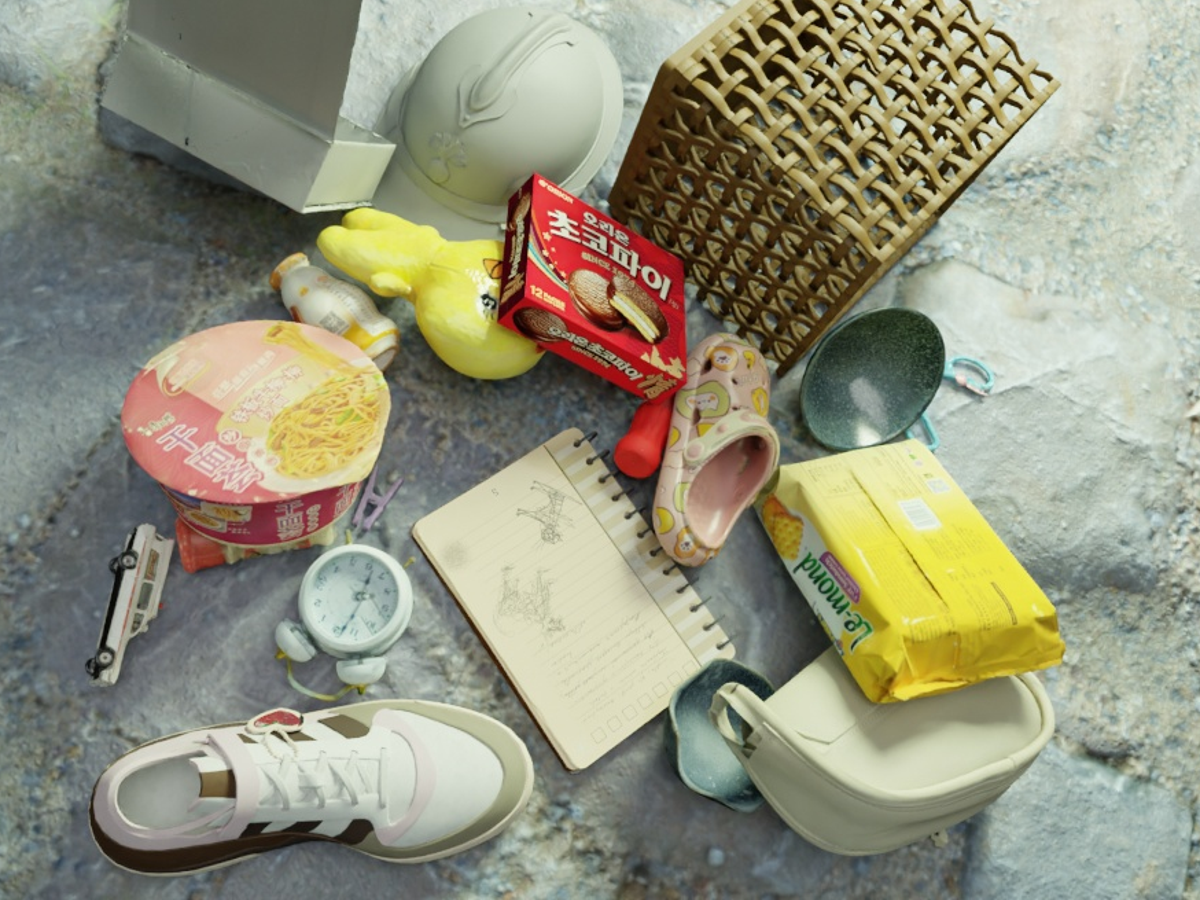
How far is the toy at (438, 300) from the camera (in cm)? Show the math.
Edges: (351, 210), (531, 368)
Real size across the line of sight ≈ 18.7 cm
Apparent size = √((531 − 351)² + (368 − 210)²) = 240 px
Focal length ≈ 1260 px
Distance = focal length × real size / apparent size = 1260 × 18.7 / 240 = 98.2 cm
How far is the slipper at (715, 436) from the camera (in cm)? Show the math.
Edges: (737, 336), (688, 567)
Real size across the line of sight ≈ 18.5 cm
Apparent size = √((737 − 688)² + (567 − 336)²) = 236 px
Distance = focal length × real size / apparent size = 1260 × 18.5 / 236 = 98.8 cm
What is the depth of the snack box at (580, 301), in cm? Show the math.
Edges: (502, 244), (686, 355)
Real size across the line of sight ≈ 16.8 cm
Apparent size = √((686 − 502)² + (355 − 244)²) = 215 px
Distance = focal length × real size / apparent size = 1260 × 16.8 / 215 = 98.5 cm
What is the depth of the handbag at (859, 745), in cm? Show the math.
Edges: (754, 785), (1043, 686)
Real size across the line of sight ≈ 22.8 cm
Apparent size = √((1043 − 754)² + (785 − 686)²) = 305 px
Distance = focal length × real size / apparent size = 1260 × 22.8 / 305 = 94.2 cm
